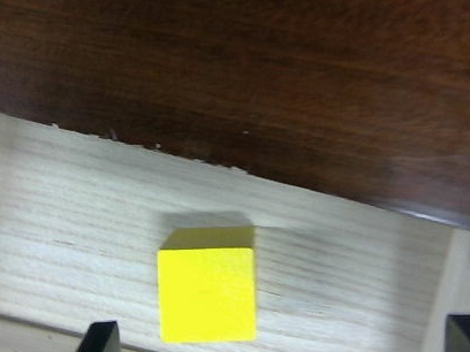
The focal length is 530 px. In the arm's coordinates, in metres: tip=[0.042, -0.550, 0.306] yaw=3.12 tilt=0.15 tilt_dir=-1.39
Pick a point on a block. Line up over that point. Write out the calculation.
Block: at (206, 283)
Going straight down, the gripper lands at: (268, 244)
Gap right in the picture ≈ -0.033 m
Gap up in the picture ≈ -0.012 m
Picture right, in the arm's axes = (cos(yaw), sin(yaw)) = (cos(3.12), sin(3.12)) = (-1.000, 0.022)
Picture up, in the arm's axes = (-sin(yaw), cos(yaw)) = (-0.022, -1.000)
Move = gap right * picture right + gap up * picture up = -0.033 * (-1.000, 0.022) + (-0.012) * (-0.022, -1.000) = (0.033, 0.011) m
New position = tip + move = (0.042, -0.550) + (0.033, 0.011) = (0.075, -0.539) m
Distance to move = sqrt(0.033^2 + 0.011^2) = 0.035 m
Already lined up (within 0.02 m)? 0.035 >= 0.02, so no
